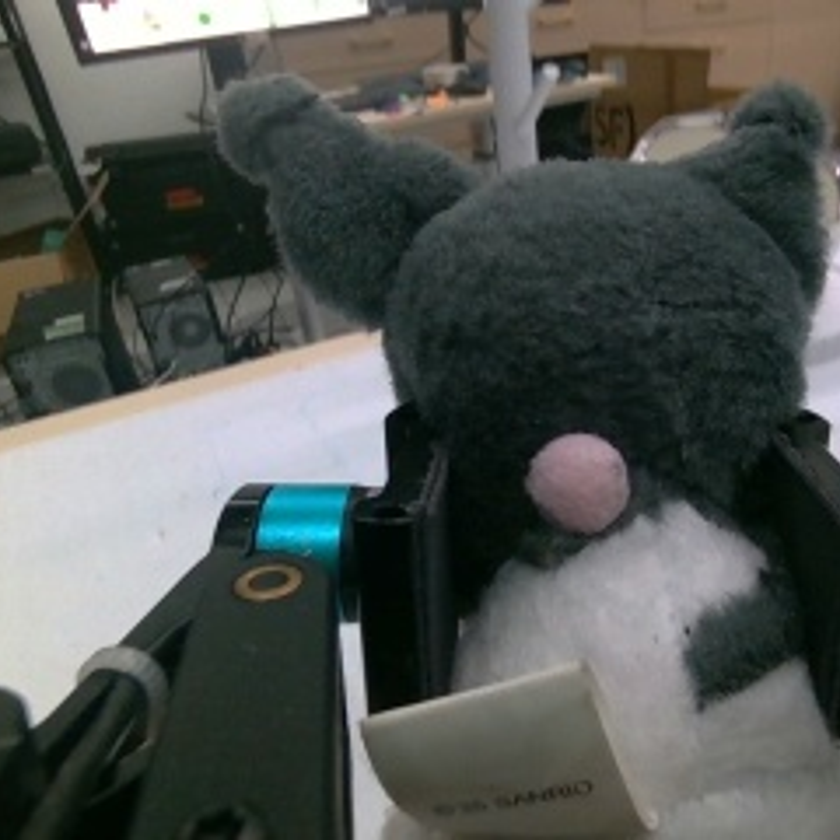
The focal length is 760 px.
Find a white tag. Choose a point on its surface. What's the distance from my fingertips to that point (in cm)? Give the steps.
Where the fingertips would meet: pixel (594, 462), depth ≈ 11.2 cm
White tag: pixel (491, 757), depth ≈ 6.8 cm
Forward = object depth - fingertip depth = 6.8 - 11.2 = -4.4 cm
Right of the fingertips ≈ -1.3 cm
Down from the fingertips ≈ 2.4 cm
Straight-line distance = sqrt(forward^2 + right^2 + down^2) = sqrt((-4.4)^2 + (-1.3)^2 + 2.4^2) = 5.2 cm
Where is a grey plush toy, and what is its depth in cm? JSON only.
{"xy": [582, 295], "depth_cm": 8.5}
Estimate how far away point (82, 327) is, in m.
1.394
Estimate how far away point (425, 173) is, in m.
0.097
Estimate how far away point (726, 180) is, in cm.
9.8
